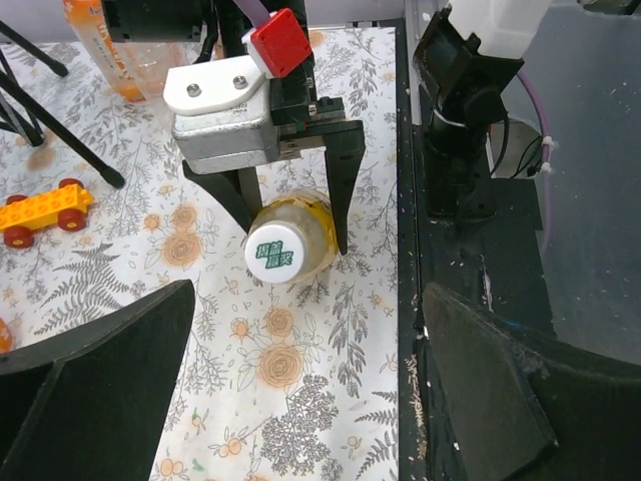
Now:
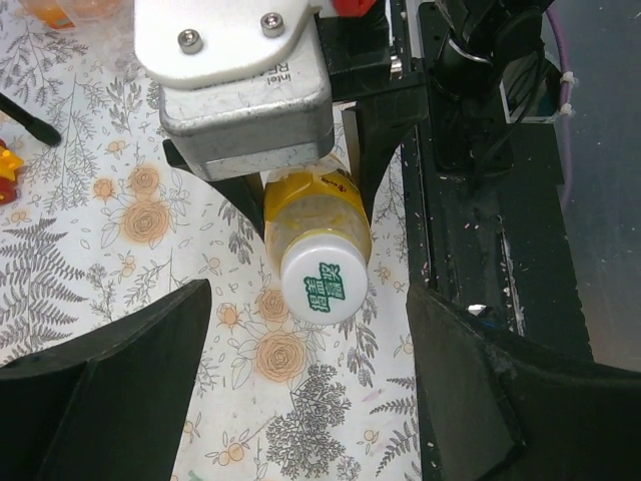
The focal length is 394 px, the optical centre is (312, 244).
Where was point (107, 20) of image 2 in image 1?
hidden
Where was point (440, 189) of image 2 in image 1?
[430, 232]
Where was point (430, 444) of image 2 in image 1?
[409, 457]
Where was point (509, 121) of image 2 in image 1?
[494, 177]
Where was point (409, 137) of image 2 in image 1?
[407, 189]
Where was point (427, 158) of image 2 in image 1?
[420, 206]
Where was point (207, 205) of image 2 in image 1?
[232, 238]
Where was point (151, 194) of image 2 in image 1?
[188, 228]
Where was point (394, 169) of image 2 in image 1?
[390, 213]
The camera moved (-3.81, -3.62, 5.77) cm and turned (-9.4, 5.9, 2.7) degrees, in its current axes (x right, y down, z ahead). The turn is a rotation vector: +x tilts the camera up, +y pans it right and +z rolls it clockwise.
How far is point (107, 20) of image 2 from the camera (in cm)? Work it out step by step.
Same point in image 1: hidden, so can't triangulate
Depth by eye ≈ 34.5 cm
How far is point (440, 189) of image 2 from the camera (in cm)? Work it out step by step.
Same point in image 1: (430, 232)
Lens distortion: small
Without the rotation = (430, 232) rotated by (9.4, -5.9, -2.7) degrees = (387, 163)
Parallax in x = 387 - 440 = -53 px
Pixels from centre = 387 - 312 = 75 px
Depth = (focal length × move right - pixels from centre × move ahead) / parallax = (394 × (-3.81) - 75 × 5.77) / (-53) = (-1501.14 - 432.75) / (-53) = -1933.89 / (-53) = 36.5 cm
